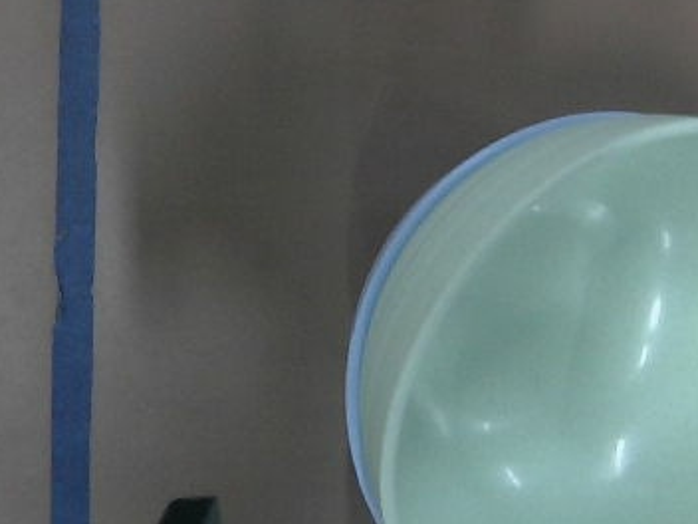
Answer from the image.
From where this photo was taken, how far away is the surface at (159, 243)? Around 0.258 metres.
Report the depth value at the surface at (542, 318). 0.272 metres from the camera.
If you stretched a string from the surface at (159, 243) straight to the surface at (667, 471), how long would it be? I get 0.160 metres.
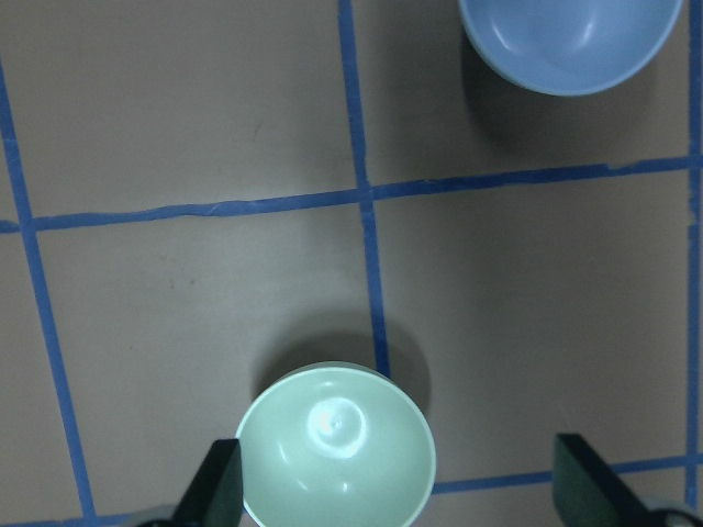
From where this photo was taken, how far away is the surface at (271, 47)? Around 0.344 metres.
Report the depth value at the surface at (666, 380). 0.398 metres from the camera.
If you stretched a string from the surface at (60, 198) straight to the surface at (271, 47), how long would it be? I get 0.181 metres.
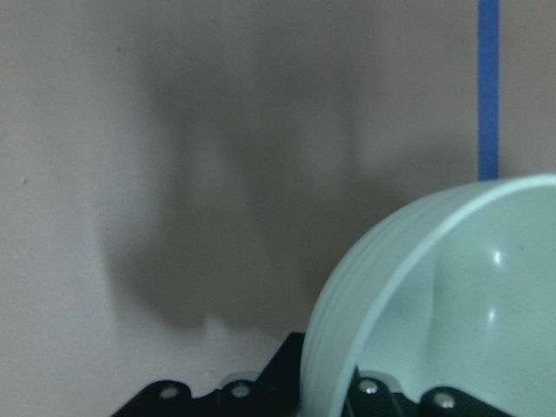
From where this photo was taken, how far away is the surface at (344, 218)? Around 0.168 metres.
Report the depth value at the surface at (132, 367). 0.161 metres from the camera.
If you stretched a string from the surface at (108, 396) straight to the surface at (344, 218), how long would it be? I get 0.120 metres.
